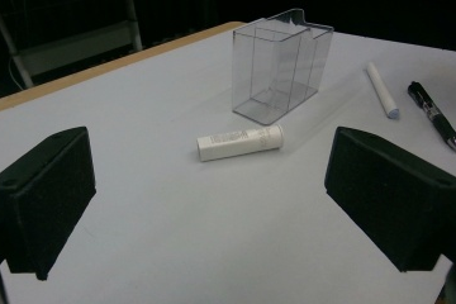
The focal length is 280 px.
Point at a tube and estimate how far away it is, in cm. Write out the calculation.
Pixel: (241, 141)
Endpoints: (198, 150), (282, 135)
Apparent size = √((282 - 198)² + (150 - 135)²) = 85 px
Actual size ≈ 8.9 cm
Distance = focal length · actual size / apparent size = 280 · 8.9 / 85 = 29.3 cm
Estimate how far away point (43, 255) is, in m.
0.070
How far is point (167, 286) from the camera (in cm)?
19.2
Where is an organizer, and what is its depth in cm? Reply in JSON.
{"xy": [281, 62], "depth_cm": 28.8}
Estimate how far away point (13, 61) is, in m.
1.565
